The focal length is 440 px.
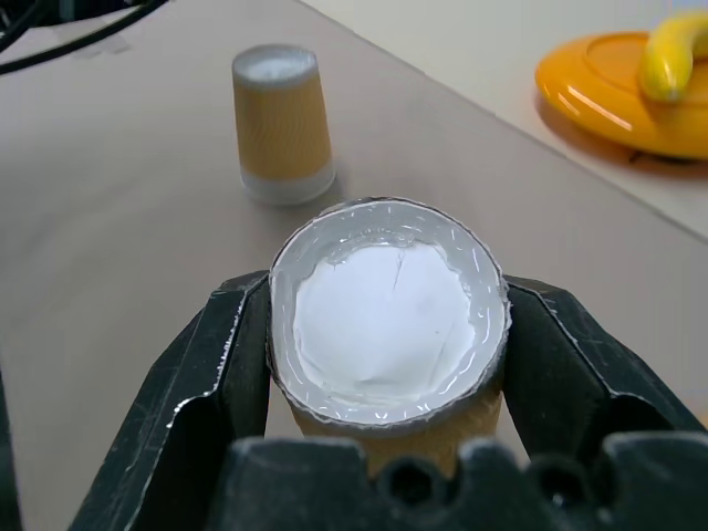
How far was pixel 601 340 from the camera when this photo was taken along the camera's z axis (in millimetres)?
65

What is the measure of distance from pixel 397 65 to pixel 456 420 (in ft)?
1.529

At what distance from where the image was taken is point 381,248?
9.9 centimetres

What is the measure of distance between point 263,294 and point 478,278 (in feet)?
0.147

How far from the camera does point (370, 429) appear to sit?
7.3 centimetres

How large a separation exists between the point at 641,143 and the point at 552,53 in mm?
148

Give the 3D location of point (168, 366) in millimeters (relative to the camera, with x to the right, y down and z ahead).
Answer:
(-26, 15, 64)

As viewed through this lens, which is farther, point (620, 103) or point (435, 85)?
point (435, 85)

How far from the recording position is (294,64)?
266 mm

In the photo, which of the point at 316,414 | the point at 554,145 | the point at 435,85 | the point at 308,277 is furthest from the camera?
the point at 435,85

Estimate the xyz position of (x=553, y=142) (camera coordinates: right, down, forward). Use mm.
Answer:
(173, -102, 363)

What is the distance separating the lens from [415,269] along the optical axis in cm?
9.5

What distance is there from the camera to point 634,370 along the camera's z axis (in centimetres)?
6.1

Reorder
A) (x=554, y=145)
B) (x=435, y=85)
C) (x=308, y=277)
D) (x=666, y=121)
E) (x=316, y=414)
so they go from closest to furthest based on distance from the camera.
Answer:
(x=316, y=414), (x=308, y=277), (x=666, y=121), (x=554, y=145), (x=435, y=85)

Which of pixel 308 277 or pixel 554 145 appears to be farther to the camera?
pixel 554 145

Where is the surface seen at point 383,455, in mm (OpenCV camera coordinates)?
(6, 33, 76)

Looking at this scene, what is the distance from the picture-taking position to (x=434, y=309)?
8.8 cm

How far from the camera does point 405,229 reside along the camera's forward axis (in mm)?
100

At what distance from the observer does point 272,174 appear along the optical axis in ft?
0.936

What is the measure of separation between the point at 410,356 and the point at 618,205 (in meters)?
0.294

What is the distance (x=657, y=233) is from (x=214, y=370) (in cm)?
32.0

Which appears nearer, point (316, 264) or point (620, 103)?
point (316, 264)
